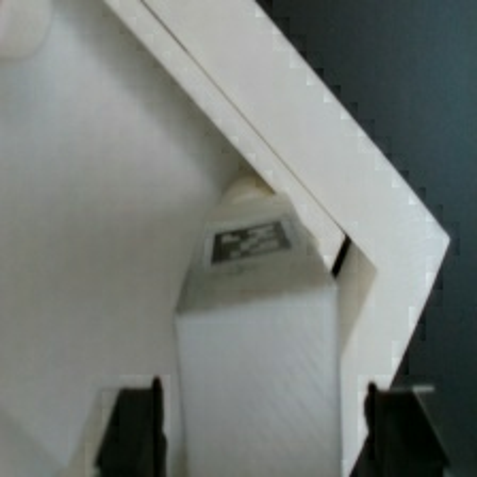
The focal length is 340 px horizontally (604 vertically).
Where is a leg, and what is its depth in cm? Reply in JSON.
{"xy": [256, 320], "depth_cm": 6.5}
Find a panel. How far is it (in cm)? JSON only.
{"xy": [107, 214], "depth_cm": 15.0}
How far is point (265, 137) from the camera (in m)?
0.12
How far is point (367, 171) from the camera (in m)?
0.12
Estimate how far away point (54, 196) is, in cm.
14.9
